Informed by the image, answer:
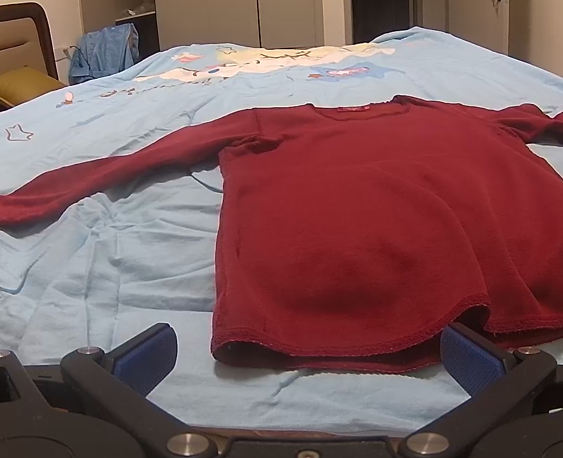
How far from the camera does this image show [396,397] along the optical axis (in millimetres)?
215

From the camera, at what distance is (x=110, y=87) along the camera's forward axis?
1.23 metres

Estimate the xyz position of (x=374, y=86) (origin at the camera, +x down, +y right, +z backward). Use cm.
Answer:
(-31.3, 20.1, -84.2)

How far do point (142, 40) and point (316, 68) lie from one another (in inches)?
99.14

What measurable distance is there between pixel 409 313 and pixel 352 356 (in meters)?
0.05

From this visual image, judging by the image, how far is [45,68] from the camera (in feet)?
6.40

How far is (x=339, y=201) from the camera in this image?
0.36 m

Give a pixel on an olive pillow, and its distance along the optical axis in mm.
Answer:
[13, 85], 1532 mm

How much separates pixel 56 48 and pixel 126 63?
1.795 ft

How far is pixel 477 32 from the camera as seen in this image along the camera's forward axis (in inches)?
90.26

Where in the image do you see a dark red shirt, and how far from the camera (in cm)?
[386,223], 31.7 cm

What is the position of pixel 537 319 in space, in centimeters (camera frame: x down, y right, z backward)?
(6.6, 18.3, -24.9)

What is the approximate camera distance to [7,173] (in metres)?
0.53

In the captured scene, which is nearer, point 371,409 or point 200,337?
point 371,409

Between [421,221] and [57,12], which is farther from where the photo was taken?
[57,12]

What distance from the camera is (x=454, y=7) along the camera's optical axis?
254.8 cm

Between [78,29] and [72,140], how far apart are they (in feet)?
8.42

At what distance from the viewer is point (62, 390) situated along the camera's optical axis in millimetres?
85

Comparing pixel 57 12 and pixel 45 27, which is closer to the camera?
pixel 45 27
